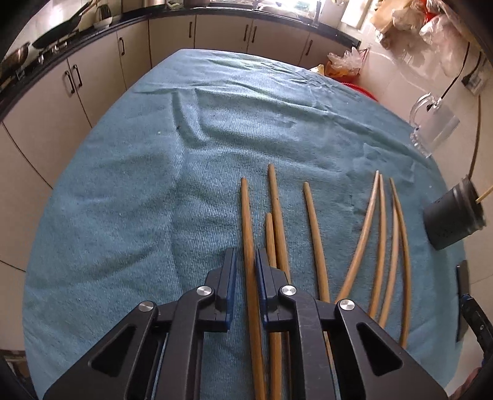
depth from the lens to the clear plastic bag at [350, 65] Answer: From the lens, the clear plastic bag at [350, 65] is about 0.736 m away.
